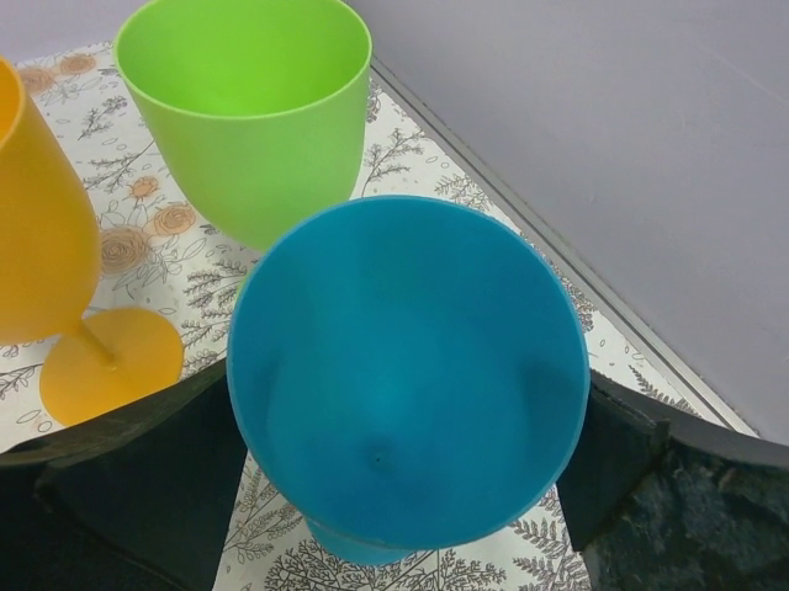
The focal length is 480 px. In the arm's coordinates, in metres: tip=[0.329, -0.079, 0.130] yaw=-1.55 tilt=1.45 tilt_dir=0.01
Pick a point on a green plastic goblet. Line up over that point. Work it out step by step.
Green plastic goblet: pixel (248, 89)
Spot straight below the gripper: (393, 386)
Offset right in the image ≈ -0.063 m
Offset up in the image ≈ 0.118 m
Image right, in the arm's axes = (cos(yaw), sin(yaw)) = (cos(-1.55), sin(-1.55)) = (0.021, -1.000)
Image up, in the arm's axes = (-sin(yaw), cos(yaw)) = (1.000, 0.021)
Move = offset right × image right + offset up × image up = -0.063 × (0.021, -1.000) + 0.118 × (1.000, 0.021) = (0.117, 0.065) m
New position = tip + move = (0.329, -0.079) + (0.117, 0.065) = (0.446, -0.014) m
Length of the move = √(0.117² + 0.065²) = 0.134 m
Lined up to begin with (within 0.02 m)? 0.134 ≥ 0.02, so no
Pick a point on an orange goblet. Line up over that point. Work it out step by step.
Orange goblet: pixel (114, 357)
Spot straight below the gripper: (393, 386)
Offset right in the image ≈ -0.153 m
Offset up in the image ≈ 0.055 m
Image right, in the arm's axes = (cos(yaw), sin(yaw)) = (cos(-1.55), sin(-1.55)) = (0.021, -1.000)
Image up, in the arm's axes = (-sin(yaw), cos(yaw)) = (1.000, 0.021)
Move = offset right × image right + offset up × image up = -0.153 × (0.021, -1.000) + 0.055 × (1.000, 0.021) = (0.052, 0.154) m
New position = tip + move = (0.329, -0.079) + (0.052, 0.154) = (0.381, 0.075) m
Length of the move = √(0.052² + 0.154²) = 0.163 m
Lined up to begin with (within 0.02 m)? 0.163 ≥ 0.02, so no
